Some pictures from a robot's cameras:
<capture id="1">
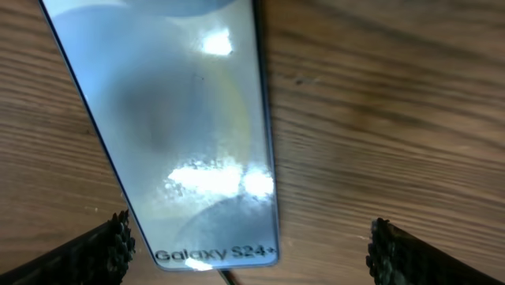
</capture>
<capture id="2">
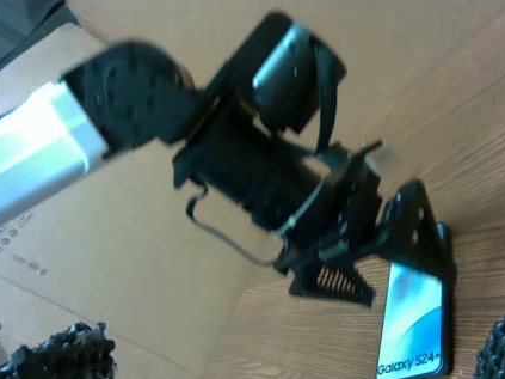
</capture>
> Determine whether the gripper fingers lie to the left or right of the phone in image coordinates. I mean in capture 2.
Left.
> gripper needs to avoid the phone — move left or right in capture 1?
Right.
